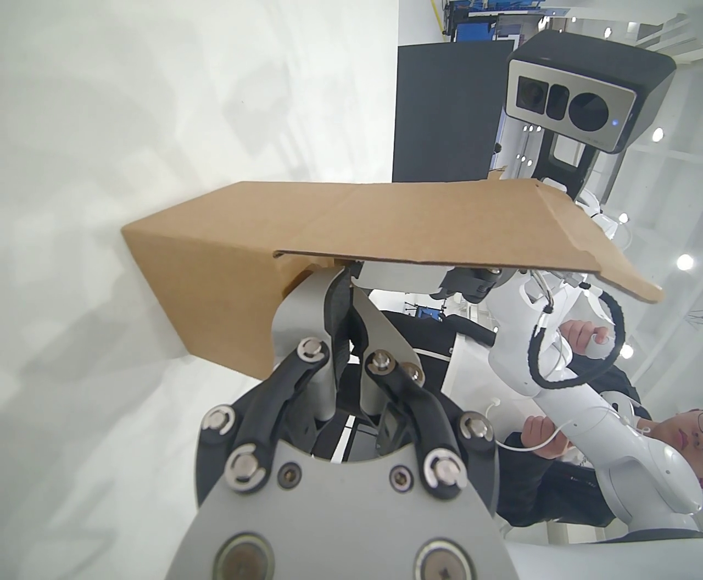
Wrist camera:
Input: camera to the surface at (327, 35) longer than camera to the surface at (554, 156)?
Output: yes
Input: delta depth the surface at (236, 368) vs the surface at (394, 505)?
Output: 8.7cm
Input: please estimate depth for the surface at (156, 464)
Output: 13.8cm
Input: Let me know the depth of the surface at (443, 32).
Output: 488.9cm
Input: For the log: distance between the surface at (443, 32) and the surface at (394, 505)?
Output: 744.4cm
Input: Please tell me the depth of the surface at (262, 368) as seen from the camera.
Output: 13.0cm
